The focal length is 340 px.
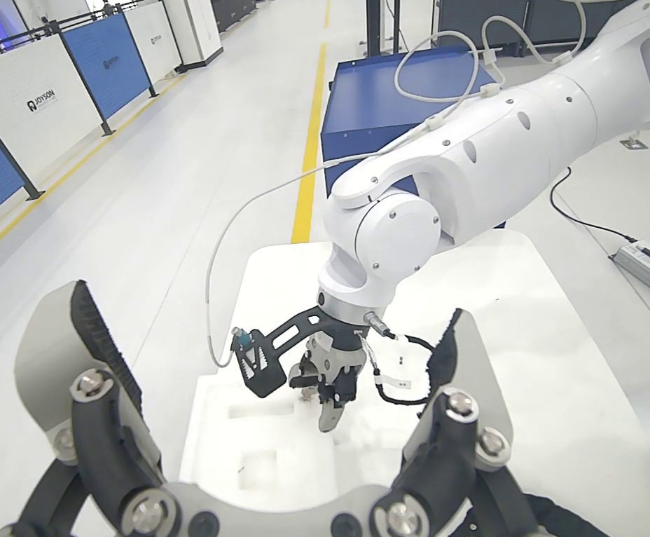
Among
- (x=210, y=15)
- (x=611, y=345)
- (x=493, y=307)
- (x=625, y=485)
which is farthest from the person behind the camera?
(x=210, y=15)

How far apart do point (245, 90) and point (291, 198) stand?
8.954 feet

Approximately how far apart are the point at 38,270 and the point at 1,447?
1218 mm

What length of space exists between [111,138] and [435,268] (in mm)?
4198

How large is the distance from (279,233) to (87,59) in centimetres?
353.9

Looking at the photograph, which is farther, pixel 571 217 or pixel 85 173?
pixel 85 173

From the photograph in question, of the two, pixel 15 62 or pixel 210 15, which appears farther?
pixel 210 15

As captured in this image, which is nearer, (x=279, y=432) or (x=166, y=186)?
(x=279, y=432)

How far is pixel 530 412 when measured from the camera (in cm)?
46.8

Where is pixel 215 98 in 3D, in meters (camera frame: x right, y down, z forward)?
(-1.335, -2.085, 4.068)

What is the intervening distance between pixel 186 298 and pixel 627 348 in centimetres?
172.8

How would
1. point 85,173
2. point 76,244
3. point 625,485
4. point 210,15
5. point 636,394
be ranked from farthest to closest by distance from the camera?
point 210,15 > point 85,173 > point 76,244 > point 636,394 > point 625,485

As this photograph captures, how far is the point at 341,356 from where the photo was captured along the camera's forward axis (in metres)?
0.359

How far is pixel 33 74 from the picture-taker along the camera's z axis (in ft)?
8.984

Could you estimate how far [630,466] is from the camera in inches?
15.93

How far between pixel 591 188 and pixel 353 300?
2113 millimetres

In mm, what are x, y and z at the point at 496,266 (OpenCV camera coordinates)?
(326, -2, 685)

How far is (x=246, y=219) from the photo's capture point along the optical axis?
6.649 ft

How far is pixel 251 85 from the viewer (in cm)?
421.2

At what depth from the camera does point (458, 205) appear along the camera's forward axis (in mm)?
305

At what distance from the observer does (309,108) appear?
3.246m

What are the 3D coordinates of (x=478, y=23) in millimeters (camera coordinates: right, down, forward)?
(1519, -2432, 3577)

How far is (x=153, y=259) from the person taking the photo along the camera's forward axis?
5.949ft
